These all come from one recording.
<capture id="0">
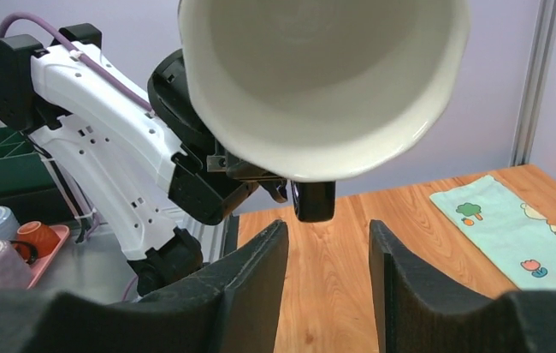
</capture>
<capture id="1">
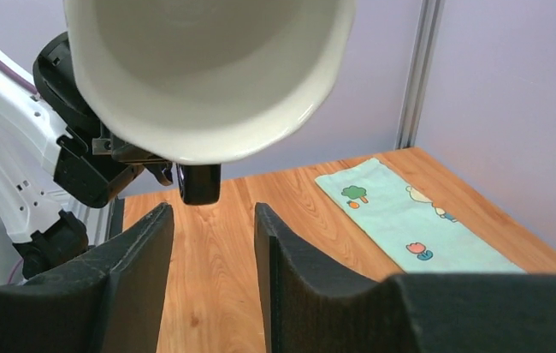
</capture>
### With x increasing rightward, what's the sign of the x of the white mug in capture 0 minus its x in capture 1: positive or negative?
positive

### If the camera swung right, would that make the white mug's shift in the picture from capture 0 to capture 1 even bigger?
yes

